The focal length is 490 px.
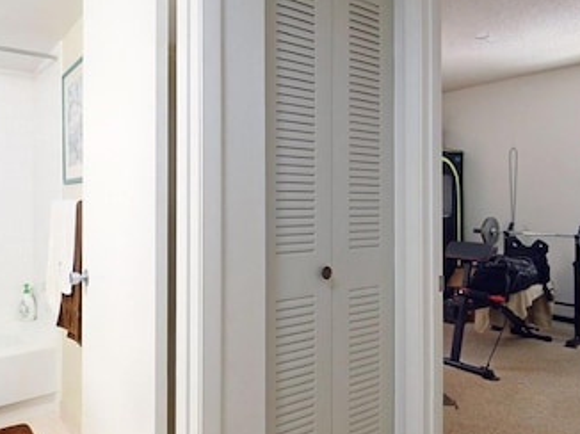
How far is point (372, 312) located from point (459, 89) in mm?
4288

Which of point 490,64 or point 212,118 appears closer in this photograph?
point 212,118

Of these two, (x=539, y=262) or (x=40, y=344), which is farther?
(x=539, y=262)

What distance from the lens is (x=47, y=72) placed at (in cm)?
306

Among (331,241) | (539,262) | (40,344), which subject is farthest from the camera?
(539,262)

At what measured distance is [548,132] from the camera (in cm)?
477

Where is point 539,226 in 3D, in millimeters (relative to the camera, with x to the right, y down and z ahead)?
(2273, 111, 4861)

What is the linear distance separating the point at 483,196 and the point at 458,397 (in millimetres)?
2669

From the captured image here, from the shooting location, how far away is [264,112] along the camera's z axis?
138 centimetres

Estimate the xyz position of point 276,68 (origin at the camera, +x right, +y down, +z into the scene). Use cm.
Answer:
(-5, -43, 146)

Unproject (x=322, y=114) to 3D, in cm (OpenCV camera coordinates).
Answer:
(9, -31, 157)

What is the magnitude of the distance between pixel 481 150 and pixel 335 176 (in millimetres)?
4085

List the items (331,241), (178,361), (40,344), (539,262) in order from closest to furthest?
(178,361) → (331,241) → (40,344) → (539,262)

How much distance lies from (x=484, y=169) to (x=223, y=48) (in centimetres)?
448

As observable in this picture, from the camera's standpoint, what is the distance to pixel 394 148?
1.79m

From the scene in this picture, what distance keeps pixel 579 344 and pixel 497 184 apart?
1.65 meters

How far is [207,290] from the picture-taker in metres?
1.23

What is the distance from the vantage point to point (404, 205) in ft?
5.79

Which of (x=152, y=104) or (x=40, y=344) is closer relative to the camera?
(x=152, y=104)

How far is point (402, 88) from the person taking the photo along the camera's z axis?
178 cm

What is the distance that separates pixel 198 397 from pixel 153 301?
10.9 inches

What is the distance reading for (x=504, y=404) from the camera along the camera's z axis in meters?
3.07

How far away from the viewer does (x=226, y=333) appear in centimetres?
126
